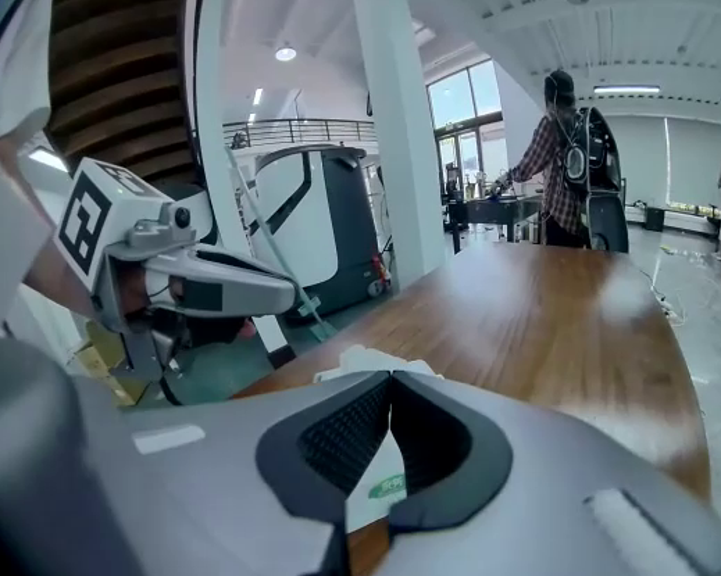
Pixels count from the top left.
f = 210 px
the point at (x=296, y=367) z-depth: 35.8 cm
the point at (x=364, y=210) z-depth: 128.6 cm
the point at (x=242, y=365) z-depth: 114.7 cm
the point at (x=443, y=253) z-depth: 114.6 cm
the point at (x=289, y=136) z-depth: 533.2 cm
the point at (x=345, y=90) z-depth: 511.4 cm
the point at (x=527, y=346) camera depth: 26.3 cm
